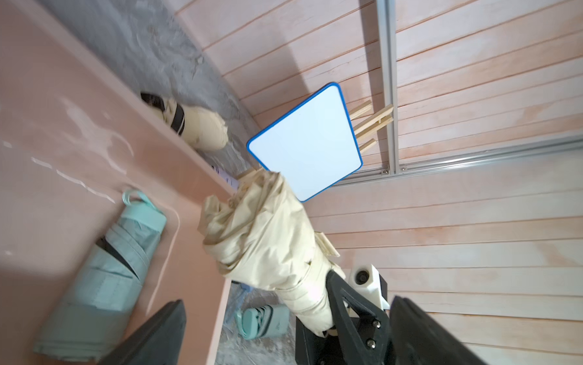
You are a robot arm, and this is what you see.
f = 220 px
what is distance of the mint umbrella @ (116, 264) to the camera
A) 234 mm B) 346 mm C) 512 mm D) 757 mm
A) 234 mm
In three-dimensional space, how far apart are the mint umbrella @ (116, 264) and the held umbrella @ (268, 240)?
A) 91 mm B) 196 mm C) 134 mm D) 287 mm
B) 196 mm
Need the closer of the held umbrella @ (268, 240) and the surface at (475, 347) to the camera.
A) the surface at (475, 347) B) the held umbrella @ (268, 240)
B) the held umbrella @ (268, 240)
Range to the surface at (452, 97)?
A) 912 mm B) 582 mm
B) 582 mm
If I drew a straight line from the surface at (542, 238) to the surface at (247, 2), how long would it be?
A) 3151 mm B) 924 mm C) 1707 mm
B) 924 mm
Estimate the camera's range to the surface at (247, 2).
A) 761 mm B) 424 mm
B) 424 mm
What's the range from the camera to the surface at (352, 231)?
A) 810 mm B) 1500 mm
A) 810 mm
